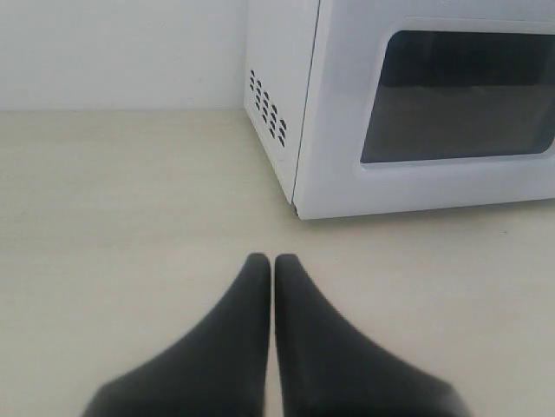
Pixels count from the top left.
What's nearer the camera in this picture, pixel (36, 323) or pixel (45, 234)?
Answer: pixel (36, 323)
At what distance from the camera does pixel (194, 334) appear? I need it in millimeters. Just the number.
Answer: 73
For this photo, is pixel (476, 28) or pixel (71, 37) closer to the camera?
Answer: pixel (476, 28)
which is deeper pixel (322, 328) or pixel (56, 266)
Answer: pixel (56, 266)
